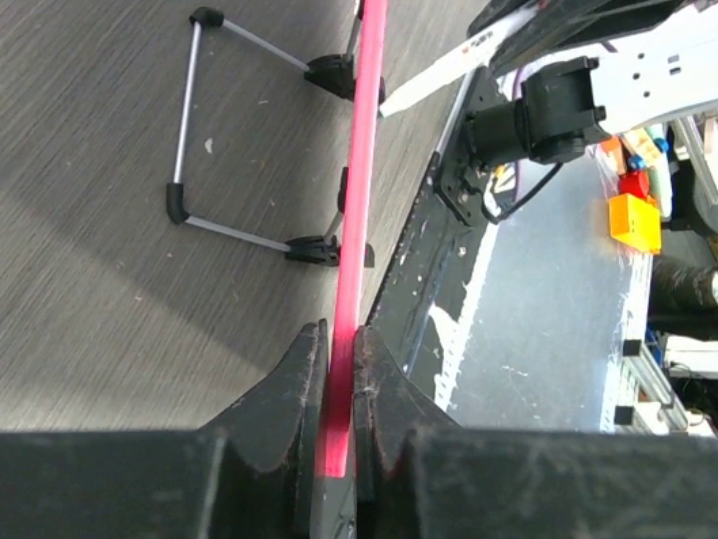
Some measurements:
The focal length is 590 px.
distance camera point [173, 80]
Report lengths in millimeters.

380 mm.

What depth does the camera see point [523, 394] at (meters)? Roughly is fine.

0.67 m.

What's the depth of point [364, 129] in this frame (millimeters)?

154 mm.

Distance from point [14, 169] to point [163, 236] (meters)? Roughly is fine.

0.09 m.

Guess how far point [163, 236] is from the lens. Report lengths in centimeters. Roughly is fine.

36 cm.

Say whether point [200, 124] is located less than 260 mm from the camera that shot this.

No.

